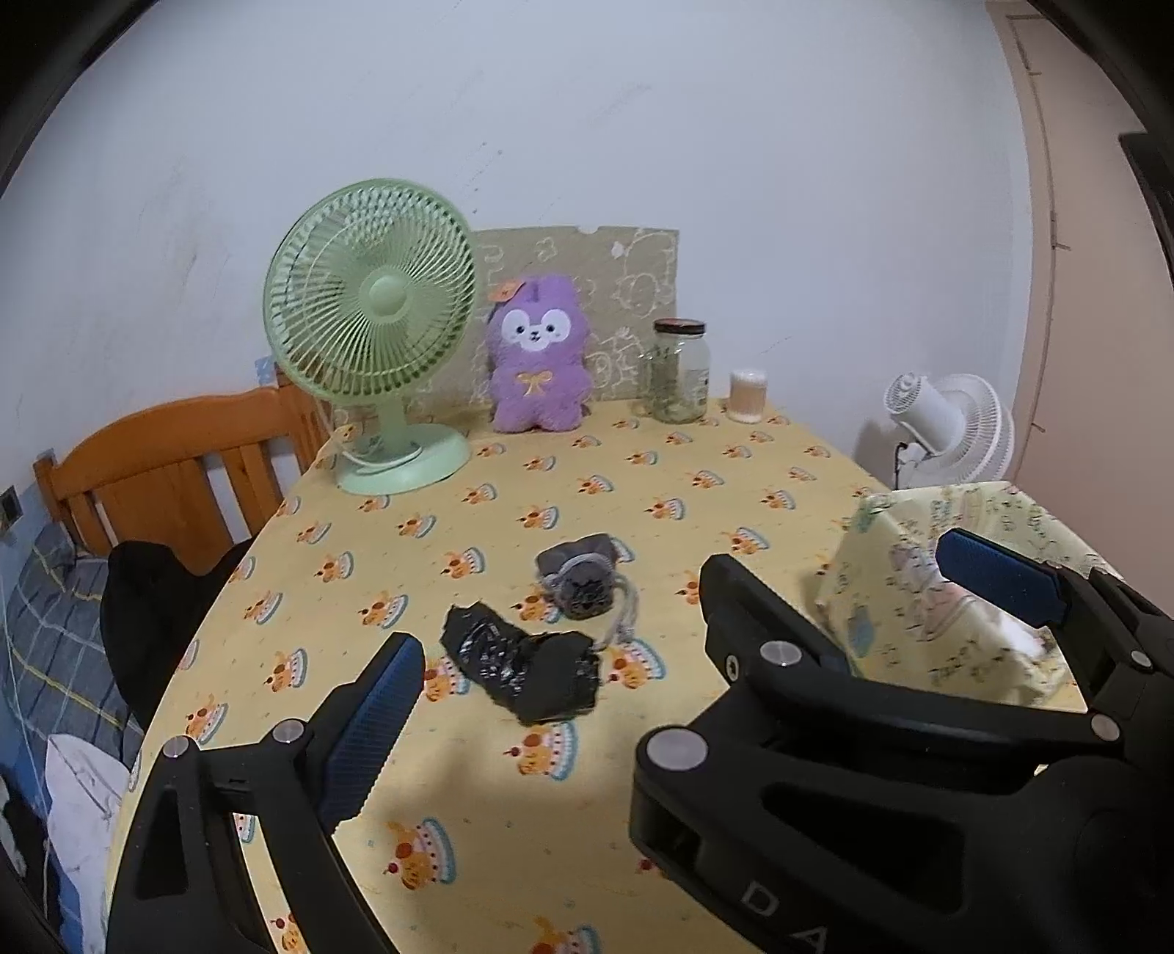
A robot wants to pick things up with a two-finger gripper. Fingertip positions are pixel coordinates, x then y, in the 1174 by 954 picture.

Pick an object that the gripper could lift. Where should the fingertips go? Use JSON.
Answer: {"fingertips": [[523, 589], [632, 585]]}

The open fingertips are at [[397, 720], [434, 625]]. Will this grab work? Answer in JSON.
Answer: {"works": false, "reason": "misses"}

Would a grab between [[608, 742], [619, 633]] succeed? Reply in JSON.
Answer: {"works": false, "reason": "slips"}

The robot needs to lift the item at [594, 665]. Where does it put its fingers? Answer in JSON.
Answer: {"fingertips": [[470, 721], [547, 626]]}

